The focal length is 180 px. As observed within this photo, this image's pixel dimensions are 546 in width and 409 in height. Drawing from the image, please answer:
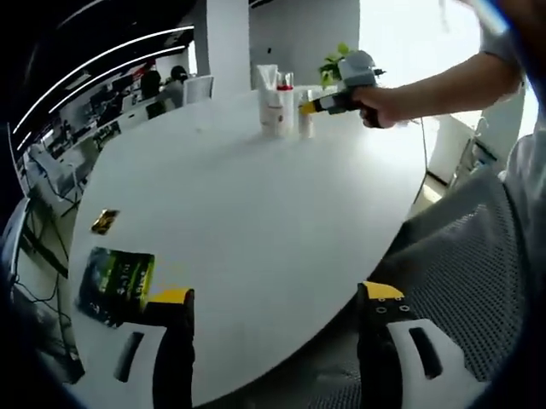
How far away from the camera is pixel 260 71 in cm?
32.0

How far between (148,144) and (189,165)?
0.30m

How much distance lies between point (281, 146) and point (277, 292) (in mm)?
316

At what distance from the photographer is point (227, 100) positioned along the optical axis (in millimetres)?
827

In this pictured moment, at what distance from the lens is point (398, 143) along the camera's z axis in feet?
1.49

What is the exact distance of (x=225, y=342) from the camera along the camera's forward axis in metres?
0.13

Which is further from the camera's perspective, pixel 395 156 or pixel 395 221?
pixel 395 156

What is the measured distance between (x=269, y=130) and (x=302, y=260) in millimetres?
335

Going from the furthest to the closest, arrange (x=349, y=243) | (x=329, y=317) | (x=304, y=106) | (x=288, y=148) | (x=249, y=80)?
(x=249, y=80) > (x=288, y=148) > (x=304, y=106) > (x=349, y=243) > (x=329, y=317)

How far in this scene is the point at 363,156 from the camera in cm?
37.0

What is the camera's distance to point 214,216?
9.56 inches

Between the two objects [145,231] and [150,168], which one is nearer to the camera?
[145,231]

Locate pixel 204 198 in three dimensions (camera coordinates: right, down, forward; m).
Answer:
(-0.113, -0.009, 0.269)

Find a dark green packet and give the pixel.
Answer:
(117, 283)

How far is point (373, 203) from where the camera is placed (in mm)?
260

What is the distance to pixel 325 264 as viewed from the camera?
0.19 m

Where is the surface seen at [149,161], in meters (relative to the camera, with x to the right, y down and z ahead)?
(-0.327, -0.111, 0.376)

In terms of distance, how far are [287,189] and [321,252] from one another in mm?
119
